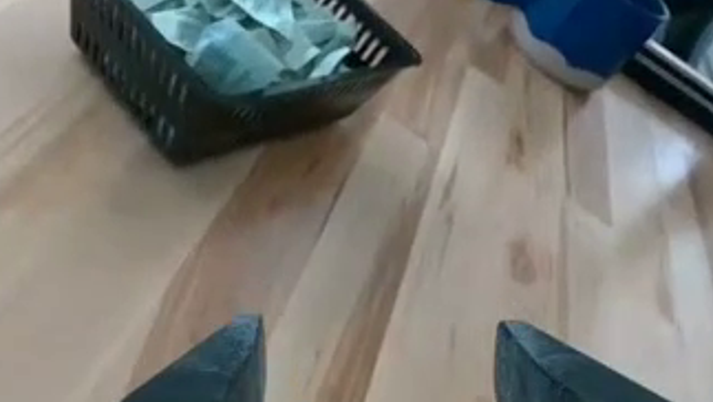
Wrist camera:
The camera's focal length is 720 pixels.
spatial distance the spot at (376,149) to the spot at (354,241) (millimetres) = 80
the spot at (376,149) farther than the spot at (380,336) by (millimetres) = 97
the spot at (93,49)-to-spot at (453,226) depth gap (millimetres) = 72
